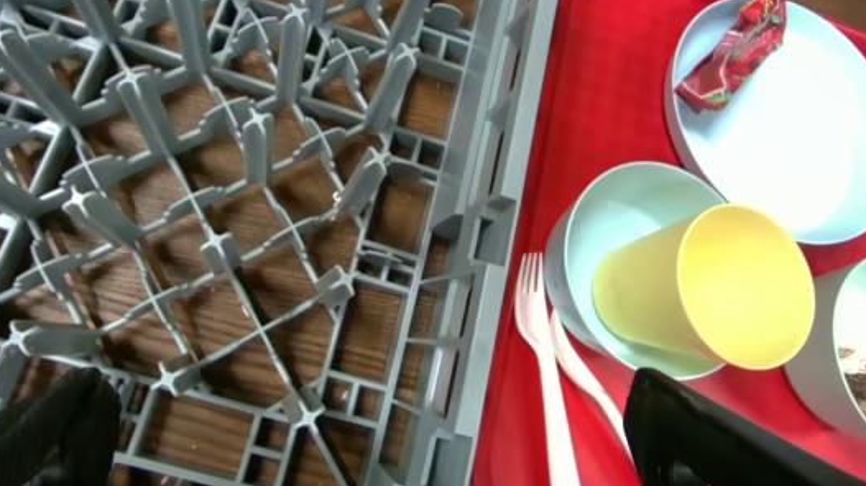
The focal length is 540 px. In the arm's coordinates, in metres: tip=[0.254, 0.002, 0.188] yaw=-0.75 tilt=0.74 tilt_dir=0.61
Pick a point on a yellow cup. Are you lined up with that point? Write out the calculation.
Yellow cup: at (705, 286)
Where the gripper would land if lowered straight down: (300, 365)
Gap right in the picture: about 0.205 m
Gap up in the picture: about 0.041 m
Picture right, in the arm's axes = (cos(yaw), sin(yaw)) = (cos(-0.75), sin(-0.75)) = (0.732, -0.682)
Picture up, in the arm's axes = (-sin(yaw), cos(yaw)) = (0.682, 0.732)
Move = gap right * picture right + gap up * picture up = 0.205 * (0.732, -0.682) + 0.041 * (0.682, 0.732) = (0.178, -0.110) m
Goal = tip + move = (0.254, 0.002) + (0.178, -0.110) = (0.432, -0.108) m
Distance to move = sqrt(0.178^2 + (-0.110)^2) = 0.209 m
Lined up (within 0.02 m)? 0.209 >= 0.02, so no
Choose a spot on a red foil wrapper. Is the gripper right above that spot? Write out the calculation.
Red foil wrapper: at (709, 86)
Where the gripper would land if lowered straight down: (300, 365)
Gap right in the picture: about 0.260 m
Gap up in the picture: about 0.178 m
Picture right, in the arm's axes = (cos(yaw), sin(yaw)) = (cos(-0.75), sin(-0.75)) = (0.732, -0.682)
Picture up, in the arm's axes = (-sin(yaw), cos(yaw)) = (0.682, 0.732)
Move = gap right * picture right + gap up * picture up = 0.260 * (0.732, -0.682) + 0.178 * (0.682, 0.732) = (0.312, -0.047) m
Goal = tip + move = (0.254, 0.002) + (0.312, -0.047) = (0.566, -0.045) m
Distance to move = sqrt(0.312^2 + (-0.047)^2) = 0.316 m
Lined up (within 0.02 m)? 0.316 >= 0.02, so no
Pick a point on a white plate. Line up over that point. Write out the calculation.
White plate: at (792, 151)
Where the gripper would land if lowered straight down: (300, 365)
Gap right in the picture: about 0.348 m
Gap up in the picture: about 0.148 m
Picture right, in the arm's axes = (cos(yaw), sin(yaw)) = (cos(-0.75), sin(-0.75)) = (0.732, -0.682)
Picture up, in the arm's axes = (-sin(yaw), cos(yaw)) = (0.682, 0.732)
Move = gap right * picture right + gap up * picture up = 0.348 * (0.732, -0.682) + 0.148 * (0.682, 0.732) = (0.356, -0.129) m
Goal = tip + move = (0.254, 0.002) + (0.356, -0.129) = (0.610, -0.127) m
Distance to move = sqrt(0.356^2 + (-0.129)^2) = 0.379 m
Lined up already (within 0.02 m)? 0.379 >= 0.02, so no
